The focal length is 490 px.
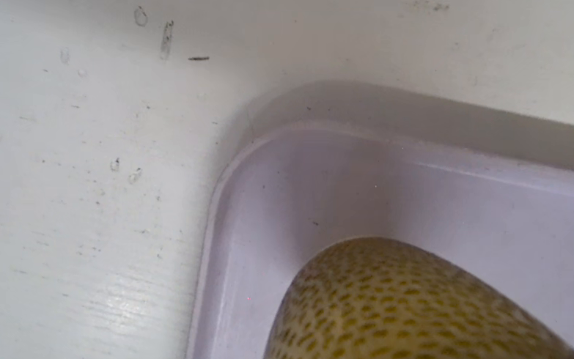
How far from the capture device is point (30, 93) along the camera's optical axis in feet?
0.532

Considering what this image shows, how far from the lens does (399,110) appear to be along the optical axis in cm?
16.3

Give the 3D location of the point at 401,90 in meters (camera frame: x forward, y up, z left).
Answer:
(0.162, 0.027, -0.036)

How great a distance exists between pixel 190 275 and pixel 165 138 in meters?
0.048

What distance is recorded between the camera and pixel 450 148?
0.537 feet

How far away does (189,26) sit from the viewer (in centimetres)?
15.7

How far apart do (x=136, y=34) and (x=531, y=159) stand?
5.26 inches

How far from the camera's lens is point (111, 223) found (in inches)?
6.83

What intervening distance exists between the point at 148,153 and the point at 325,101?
0.203ft

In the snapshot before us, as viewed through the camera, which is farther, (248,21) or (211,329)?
(211,329)

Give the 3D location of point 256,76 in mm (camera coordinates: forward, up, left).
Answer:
(161, 31, 10)

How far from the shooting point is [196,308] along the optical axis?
6.82 inches

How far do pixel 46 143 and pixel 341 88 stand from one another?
102 millimetres

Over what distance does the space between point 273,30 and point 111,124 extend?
0.062 meters

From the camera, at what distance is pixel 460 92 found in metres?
0.162

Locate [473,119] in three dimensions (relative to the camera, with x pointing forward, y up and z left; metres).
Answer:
(0.164, 0.018, -0.059)

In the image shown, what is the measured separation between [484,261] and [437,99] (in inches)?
2.14

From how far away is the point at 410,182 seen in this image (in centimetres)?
16.6

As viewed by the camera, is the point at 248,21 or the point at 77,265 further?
the point at 77,265

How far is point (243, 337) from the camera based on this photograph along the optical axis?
18.1cm
